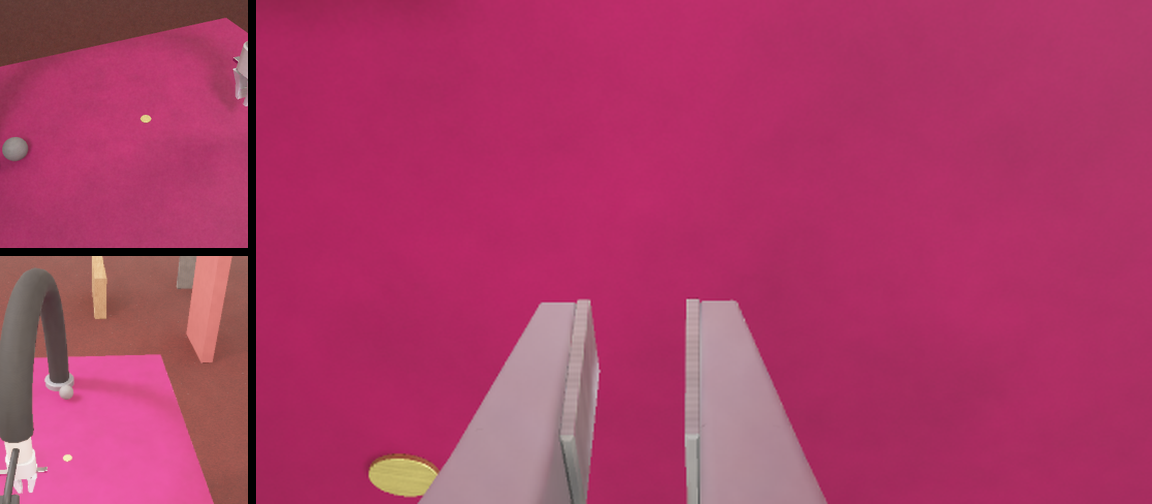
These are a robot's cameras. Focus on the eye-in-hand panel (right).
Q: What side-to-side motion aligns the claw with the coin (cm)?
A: 8.1 cm to the left
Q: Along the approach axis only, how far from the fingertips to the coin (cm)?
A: 6.7 cm
